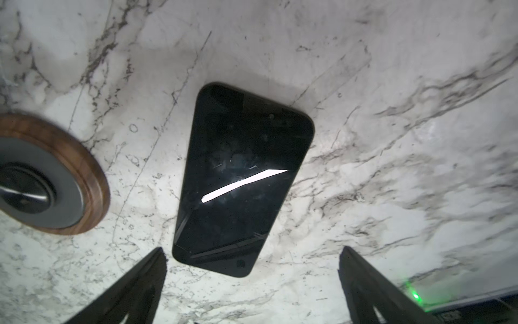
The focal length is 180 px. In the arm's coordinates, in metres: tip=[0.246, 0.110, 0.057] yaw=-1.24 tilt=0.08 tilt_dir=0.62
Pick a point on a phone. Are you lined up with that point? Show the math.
Phone: pixel (251, 136)
Spot straight below the gripper: (254, 204)
Error right in the image ≈ -0.003 m
Error up in the image ≈ 0.050 m
Image right, in the arm's axes = (cos(yaw), sin(yaw)) = (cos(-1.24), sin(-1.24)) = (0.325, -0.946)
Image up, in the arm's axes = (-sin(yaw), cos(yaw)) = (0.946, 0.325)
Move = error right * image right + error up * image up = -0.003 * (0.325, -0.946) + 0.050 * (0.946, 0.325) = (0.046, 0.019) m
Goal = tip + move = (0.246, 0.110) + (0.046, 0.019) = (0.292, 0.129) m
Distance to move = sqrt(0.046^2 + 0.019^2) = 0.050 m
Lined up (within 0.02 m)? 0.050 >= 0.02, so no
